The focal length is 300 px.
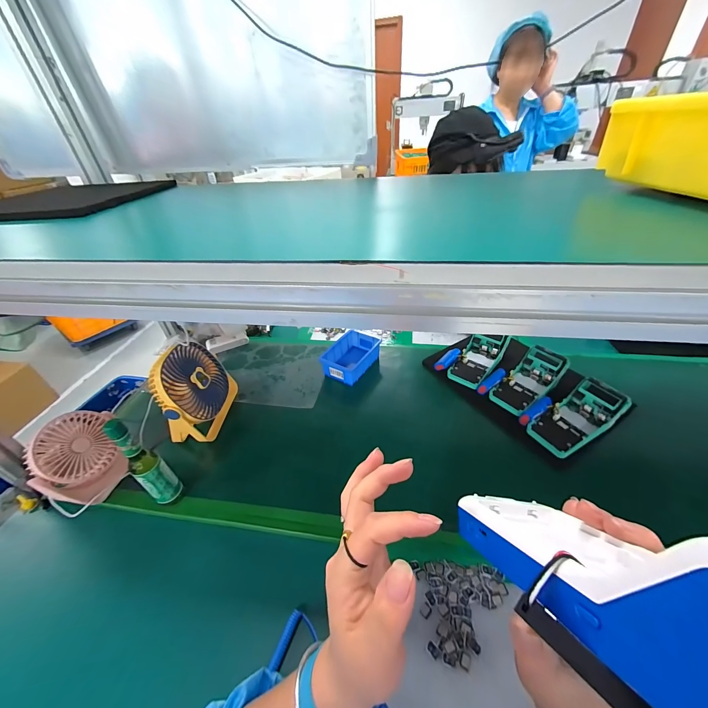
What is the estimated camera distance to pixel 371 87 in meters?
0.517

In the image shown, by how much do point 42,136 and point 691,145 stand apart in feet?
3.935

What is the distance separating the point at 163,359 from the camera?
1.745ft

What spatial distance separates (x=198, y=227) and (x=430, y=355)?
2.294 feet

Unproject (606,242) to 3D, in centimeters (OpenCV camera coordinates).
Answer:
(31.8, -14.0, 37.6)

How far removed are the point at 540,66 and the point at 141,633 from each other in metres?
2.128

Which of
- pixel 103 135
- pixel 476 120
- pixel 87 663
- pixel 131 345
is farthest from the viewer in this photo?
pixel 131 345

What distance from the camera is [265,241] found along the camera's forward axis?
894 mm

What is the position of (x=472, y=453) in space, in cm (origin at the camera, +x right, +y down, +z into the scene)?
(21.5, 18.1, 54.4)

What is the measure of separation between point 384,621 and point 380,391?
0.531 m

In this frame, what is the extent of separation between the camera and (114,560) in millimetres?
528

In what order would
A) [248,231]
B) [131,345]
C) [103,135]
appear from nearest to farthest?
[103,135], [248,231], [131,345]

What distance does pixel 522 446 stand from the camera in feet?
1.779

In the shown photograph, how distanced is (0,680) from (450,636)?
65.0cm

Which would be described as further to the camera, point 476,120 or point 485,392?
point 476,120

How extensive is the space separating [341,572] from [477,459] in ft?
1.368

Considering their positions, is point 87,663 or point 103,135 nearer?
point 87,663

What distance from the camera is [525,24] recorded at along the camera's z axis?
114.6cm

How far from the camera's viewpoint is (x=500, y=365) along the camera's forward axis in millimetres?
699

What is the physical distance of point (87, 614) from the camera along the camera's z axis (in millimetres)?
508

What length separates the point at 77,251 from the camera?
0.636 meters

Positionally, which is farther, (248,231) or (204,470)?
(248,231)

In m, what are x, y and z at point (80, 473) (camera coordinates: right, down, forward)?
(-0.434, 0.190, 0.473)
